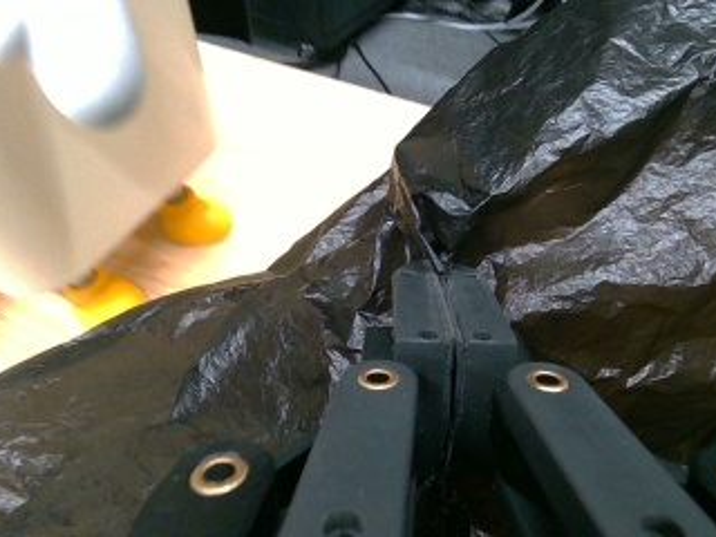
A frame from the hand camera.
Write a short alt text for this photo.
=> Gripper pinching a dark plastic bag
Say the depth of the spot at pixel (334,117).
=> 0.417m
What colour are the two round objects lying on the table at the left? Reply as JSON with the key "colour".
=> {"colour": "yellow-orange"}
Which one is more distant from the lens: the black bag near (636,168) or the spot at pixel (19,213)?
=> the spot at pixel (19,213)
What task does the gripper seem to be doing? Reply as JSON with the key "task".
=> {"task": "gripping and handling a thin plastic bag"}
